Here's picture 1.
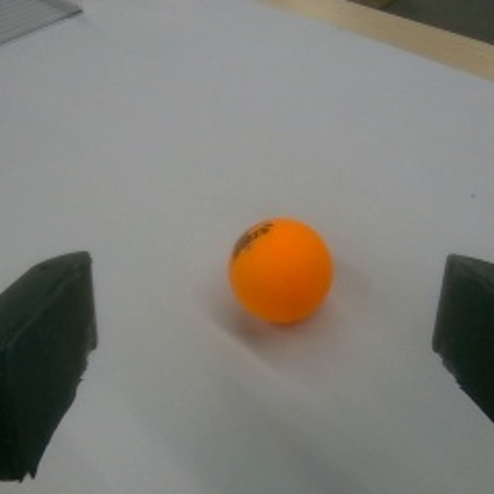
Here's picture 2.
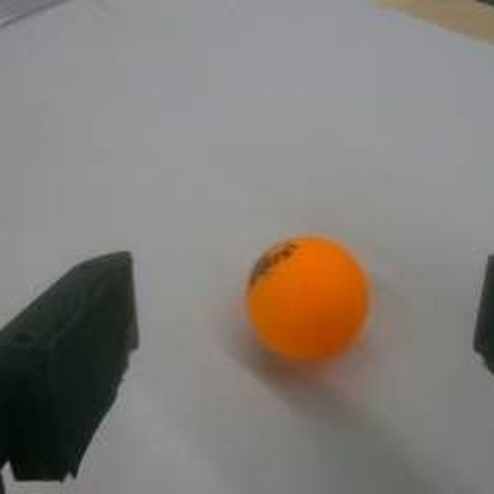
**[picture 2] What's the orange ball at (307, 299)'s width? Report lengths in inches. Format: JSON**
{"result_in": 1.6}

